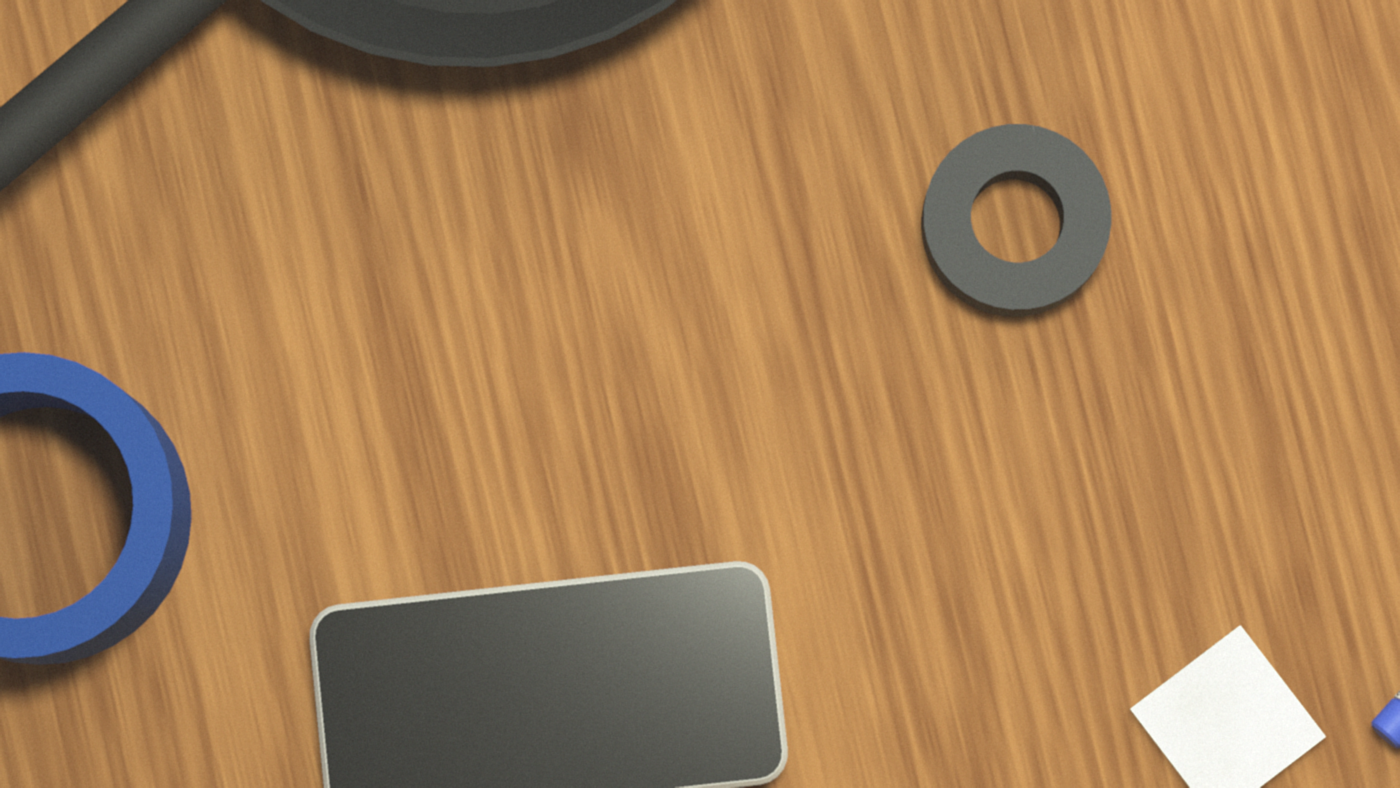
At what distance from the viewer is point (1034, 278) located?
1370 millimetres

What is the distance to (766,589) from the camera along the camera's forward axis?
4.493ft

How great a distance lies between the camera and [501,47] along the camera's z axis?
1362 mm

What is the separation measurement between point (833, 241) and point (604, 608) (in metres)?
0.15

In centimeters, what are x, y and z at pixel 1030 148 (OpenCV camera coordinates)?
(11.3, -8.4, 137.5)

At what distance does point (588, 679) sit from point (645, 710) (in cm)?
2.2

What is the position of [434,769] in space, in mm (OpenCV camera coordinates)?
(-90, 128, 1363)

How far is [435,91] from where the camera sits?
1.40 metres

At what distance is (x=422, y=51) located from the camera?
4.451 ft

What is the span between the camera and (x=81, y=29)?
1.40 metres

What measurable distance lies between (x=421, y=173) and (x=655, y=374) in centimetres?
10.8

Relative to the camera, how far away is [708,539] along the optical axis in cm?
137.9

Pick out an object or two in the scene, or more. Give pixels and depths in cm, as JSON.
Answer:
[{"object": "phone", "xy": [555, 685], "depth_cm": 136.6}]

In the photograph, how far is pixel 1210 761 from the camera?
1365 mm

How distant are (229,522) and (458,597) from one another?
3.32 inches
